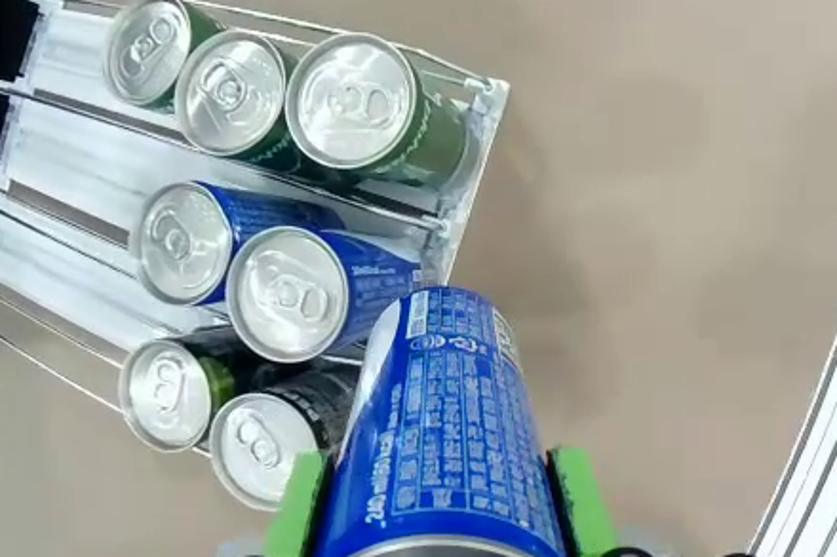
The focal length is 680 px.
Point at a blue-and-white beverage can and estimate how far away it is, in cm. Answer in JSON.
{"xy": [446, 476], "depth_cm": 11.3}
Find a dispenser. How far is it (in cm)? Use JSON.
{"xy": [63, 172], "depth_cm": 44.4}
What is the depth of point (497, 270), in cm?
38.2
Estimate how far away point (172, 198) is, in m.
0.268
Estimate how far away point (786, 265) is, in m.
0.346
